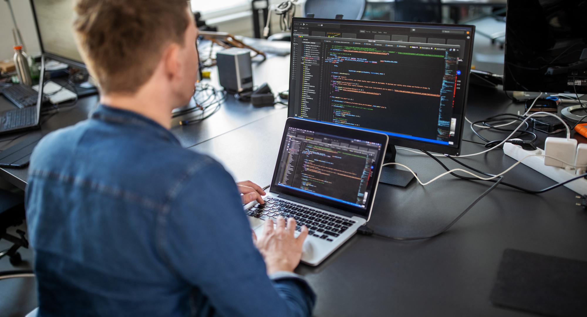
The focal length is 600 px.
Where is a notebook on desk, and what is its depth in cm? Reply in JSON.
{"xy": [322, 183], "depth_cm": 153.6}
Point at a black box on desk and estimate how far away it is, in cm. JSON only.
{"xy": [234, 69], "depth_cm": 249.5}
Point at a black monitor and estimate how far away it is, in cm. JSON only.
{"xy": [383, 77], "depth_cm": 162.2}
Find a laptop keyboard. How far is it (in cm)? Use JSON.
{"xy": [302, 217], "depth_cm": 149.0}
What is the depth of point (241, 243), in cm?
108.3
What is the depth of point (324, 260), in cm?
136.5
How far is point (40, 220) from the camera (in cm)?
112.7
